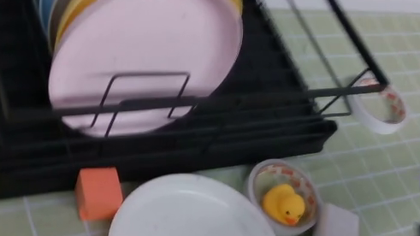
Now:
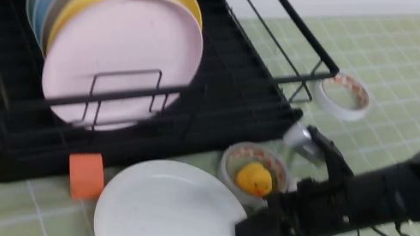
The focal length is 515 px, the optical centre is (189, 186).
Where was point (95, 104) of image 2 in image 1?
[109, 114]
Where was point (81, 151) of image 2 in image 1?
[93, 166]
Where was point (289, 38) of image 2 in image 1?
[319, 35]
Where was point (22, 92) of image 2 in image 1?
[22, 88]
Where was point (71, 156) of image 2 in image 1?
[82, 171]
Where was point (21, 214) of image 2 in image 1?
out of view
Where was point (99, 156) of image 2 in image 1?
[114, 170]
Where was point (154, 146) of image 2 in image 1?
[174, 160]
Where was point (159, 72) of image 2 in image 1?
[186, 75]
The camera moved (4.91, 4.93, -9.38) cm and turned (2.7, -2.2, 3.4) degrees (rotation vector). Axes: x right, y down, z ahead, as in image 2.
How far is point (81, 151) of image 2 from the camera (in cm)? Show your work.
In image 1: (93, 166)
Lens distortion: small
With the camera's turn undone = (93, 166) rotated by (-2.7, 2.2, -3.4) degrees = (113, 195)
Shift in y = 195 - 151 = 44 px
Pixels from centre = 195 - 186 = 9 px
Depth = (focal length * move down - pixels from centre * move ahead) / shift = (515 * 4.93 - 9 * (-9.38)) / 44 = (2538.95 - (-84.42)) / 44 = 2623.37 / 44 = 59.6 cm
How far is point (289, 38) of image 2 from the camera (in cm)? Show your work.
In image 1: (319, 35)
Lens distortion: small
With the camera's turn undone = (319, 35) rotated by (-2.7, 2.2, -3.4) degrees = (330, 52)
Shift in x = 330 - 289 = 41 px
Pixels from centre = 330 - 189 = 141 px
Depth = (focal length * move right - pixels from centre * move ahead) / shift = (515 * 4.91 - 141 * (-9.38)) / 41 = (2528.65 - (-1322.58)) / 41 = 3851.23 / 41 = 93.9 cm
